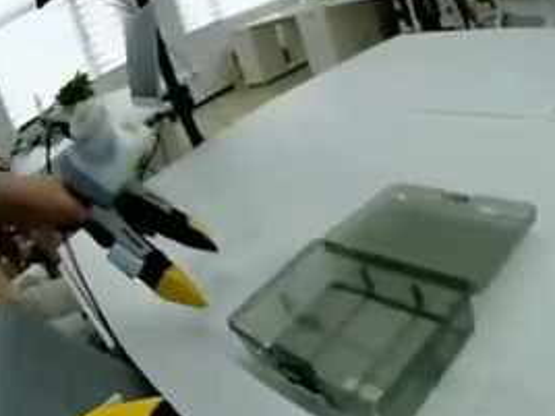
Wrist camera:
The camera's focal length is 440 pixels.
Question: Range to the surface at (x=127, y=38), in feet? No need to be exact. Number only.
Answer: 4

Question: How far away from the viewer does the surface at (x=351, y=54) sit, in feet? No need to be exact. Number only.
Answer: 13

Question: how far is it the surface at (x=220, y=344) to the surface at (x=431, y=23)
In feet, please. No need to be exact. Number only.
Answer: 14

